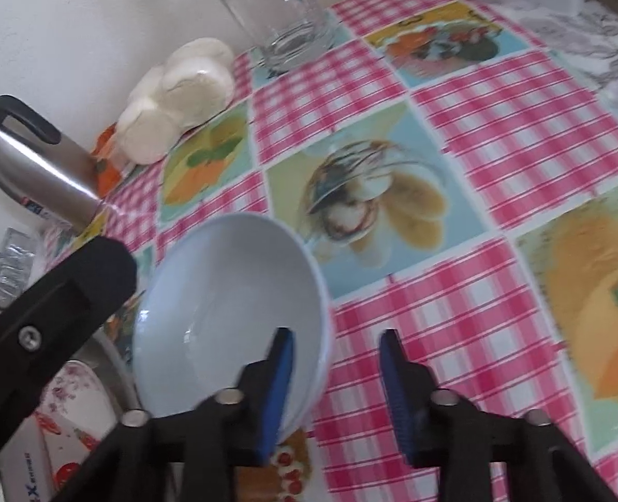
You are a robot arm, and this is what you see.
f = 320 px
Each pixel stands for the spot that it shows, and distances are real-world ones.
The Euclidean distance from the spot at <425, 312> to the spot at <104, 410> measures 9 inches.
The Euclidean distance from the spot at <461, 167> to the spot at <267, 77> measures 10 inches.
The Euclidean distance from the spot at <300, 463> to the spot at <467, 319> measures 4 inches.
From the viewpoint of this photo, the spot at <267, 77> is 12 inches away.
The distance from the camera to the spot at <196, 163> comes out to 11 inches.
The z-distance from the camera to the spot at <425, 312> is 6 inches.
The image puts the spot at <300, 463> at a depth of 5 inches.
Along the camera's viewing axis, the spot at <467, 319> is 5 inches out.
